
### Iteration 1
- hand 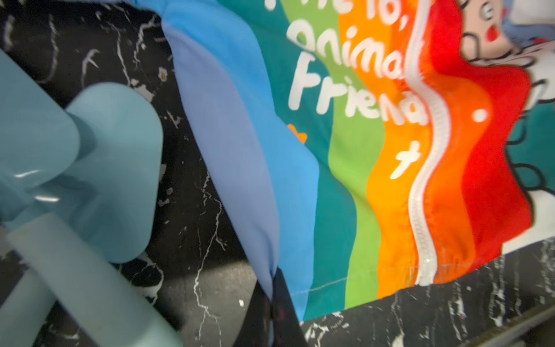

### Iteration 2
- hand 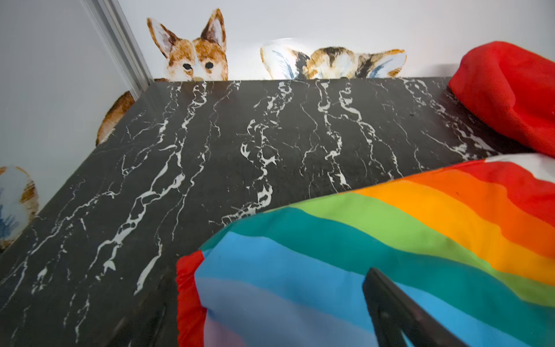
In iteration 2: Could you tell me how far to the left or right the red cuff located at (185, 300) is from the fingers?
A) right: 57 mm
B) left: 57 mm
B) left: 57 mm

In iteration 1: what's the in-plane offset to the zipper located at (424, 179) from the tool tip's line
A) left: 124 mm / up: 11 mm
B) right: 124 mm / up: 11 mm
B) right: 124 mm / up: 11 mm

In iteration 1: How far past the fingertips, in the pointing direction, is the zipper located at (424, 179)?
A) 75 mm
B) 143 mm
A) 75 mm

